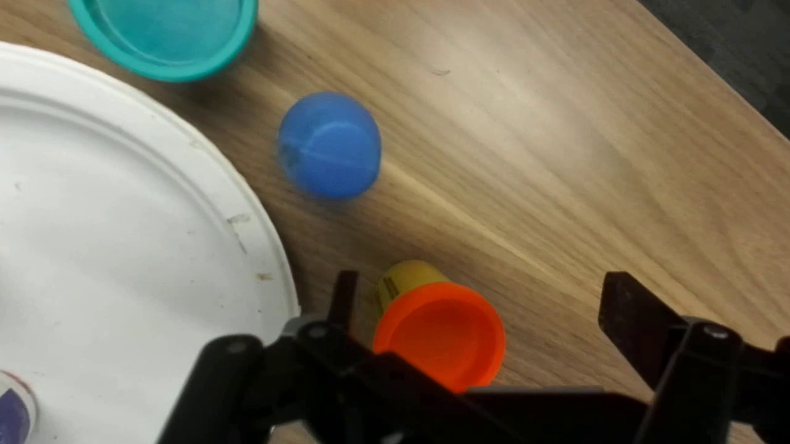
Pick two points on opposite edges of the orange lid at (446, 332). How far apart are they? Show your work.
Real size ~ 5.0 cm
Endpoints: (390, 304), (502, 360)
Apparent size = sqrt((502 - 390)**2 + (360 - 304)**2) = 125 px
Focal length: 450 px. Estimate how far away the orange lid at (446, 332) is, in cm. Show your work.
Depth = focal length * real size / apparent size = 450 * 5.0 / 125 = 18.0 cm
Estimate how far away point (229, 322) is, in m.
0.21
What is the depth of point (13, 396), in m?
0.19
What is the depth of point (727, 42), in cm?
118.5
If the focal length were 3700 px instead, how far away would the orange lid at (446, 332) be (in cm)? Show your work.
Depth = focal length * real size / apparent size = 3700 * 5.0 / 125 = 148.0 cm
